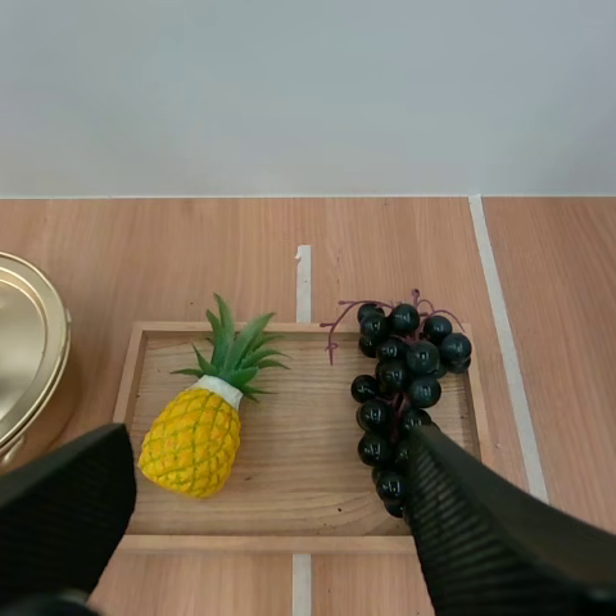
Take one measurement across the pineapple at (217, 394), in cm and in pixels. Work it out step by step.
Actual size ≈ 12.3 cm
Endpoints: (169, 490), (257, 318)
Size in pixels = √((257 − 169)² + (490 − 318)²) = 193 px
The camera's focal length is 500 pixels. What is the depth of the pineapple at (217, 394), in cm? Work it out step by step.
Distance = focal length × actual size / size in pixels = 500 × 12.3 / 193 = 31.9 cm
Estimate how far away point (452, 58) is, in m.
0.35
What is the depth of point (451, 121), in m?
0.41
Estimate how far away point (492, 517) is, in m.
0.07
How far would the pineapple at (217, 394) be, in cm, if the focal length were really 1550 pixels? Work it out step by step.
Distance = focal length × actual size / size in pixels = 1550 × 12.3 / 193 = 98.8 cm
